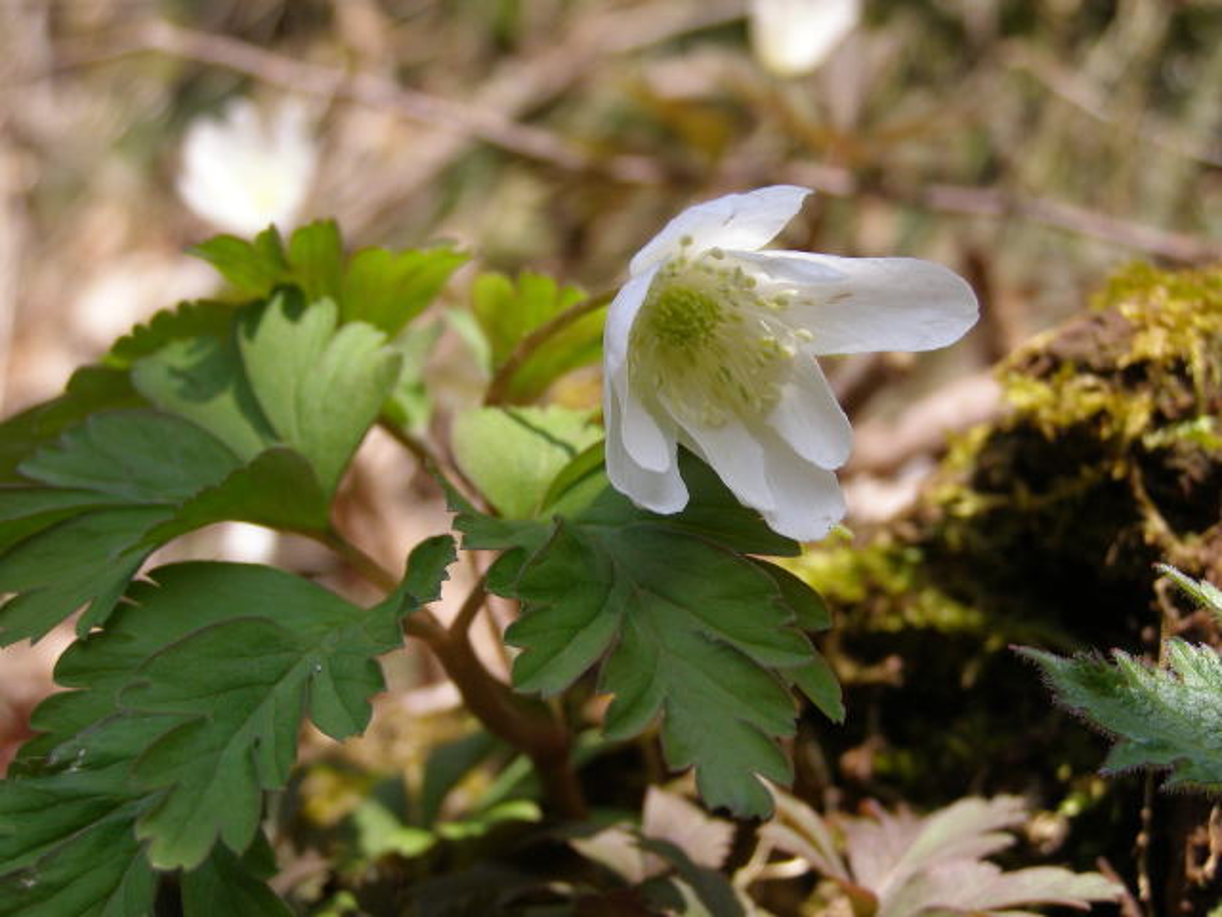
Relative to the camera, the plant stem at pixel 484,686 sits at a depth of 5.2 inches.
Relative to the camera, the flower petal at pixel 875,302 sits at a depth of 4.9 inches.
Relative to the camera, the spot at 623,627 sits at a depth of 4.6 inches.
Relative to the camera, the spot at 312,276 sits at a depth of 5.6 inches.
Relative to the camera, the spot at 986,742 sits at a depth of 5.8 inches.
Relative to the camera, the white flower at pixel 753,358 sits at a depth of 5.0 inches.
From the white flower at pixel 753,358 to the spot at 623,627 it is 1.0 inches.
